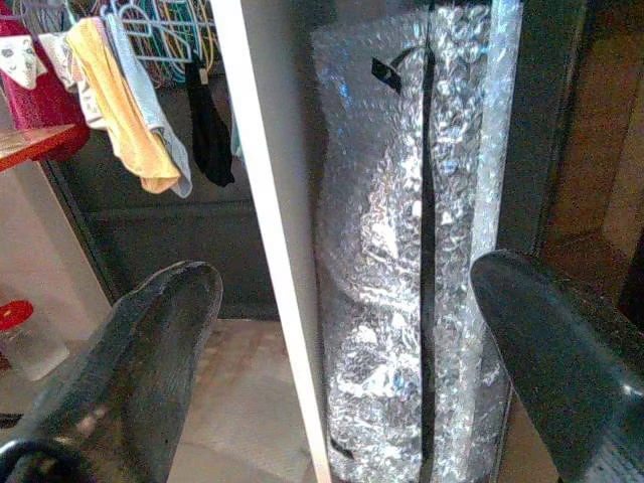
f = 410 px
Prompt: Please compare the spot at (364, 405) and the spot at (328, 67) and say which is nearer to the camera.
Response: The spot at (328, 67)

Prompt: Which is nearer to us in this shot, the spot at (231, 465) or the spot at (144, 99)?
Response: The spot at (144, 99)

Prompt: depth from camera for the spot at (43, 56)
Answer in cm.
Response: 83.9 cm

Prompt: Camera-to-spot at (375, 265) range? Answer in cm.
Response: 31.2 cm

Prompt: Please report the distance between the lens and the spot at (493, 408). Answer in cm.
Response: 31.7 cm

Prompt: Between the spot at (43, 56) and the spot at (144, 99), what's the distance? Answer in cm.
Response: 34.2 cm

